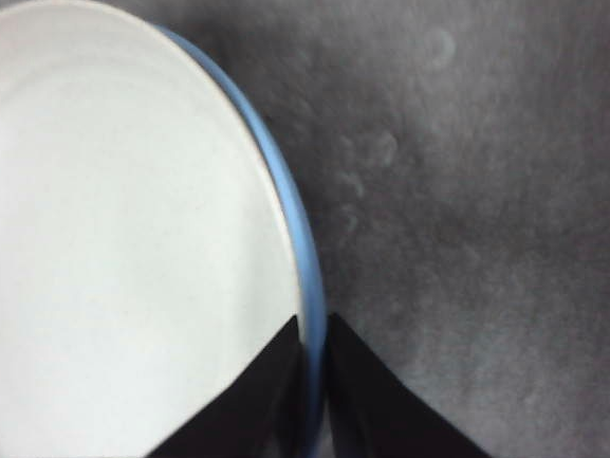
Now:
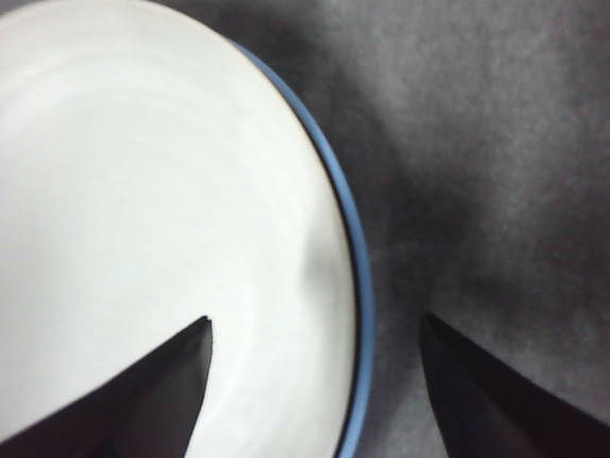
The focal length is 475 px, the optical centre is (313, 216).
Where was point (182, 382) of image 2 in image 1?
on the gripper
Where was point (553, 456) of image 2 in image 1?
on the gripper
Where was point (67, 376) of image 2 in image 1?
out of view
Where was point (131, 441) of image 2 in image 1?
on the gripper
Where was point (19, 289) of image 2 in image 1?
out of view
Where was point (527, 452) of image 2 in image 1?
on the gripper
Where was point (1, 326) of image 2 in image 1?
out of view
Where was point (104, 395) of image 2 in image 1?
on the gripper
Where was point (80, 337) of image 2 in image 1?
out of view
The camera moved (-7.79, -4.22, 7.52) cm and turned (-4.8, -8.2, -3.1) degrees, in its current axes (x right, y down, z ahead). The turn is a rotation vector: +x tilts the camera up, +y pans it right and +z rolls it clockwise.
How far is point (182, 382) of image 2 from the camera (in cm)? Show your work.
Same point in image 1: it moves with the camera, so can't triangulate
Depth ≈ 10.0 cm
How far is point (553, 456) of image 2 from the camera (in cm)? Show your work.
Same point in image 1: it moves with the camera, so can't triangulate
Depth ≈ 6.6 cm
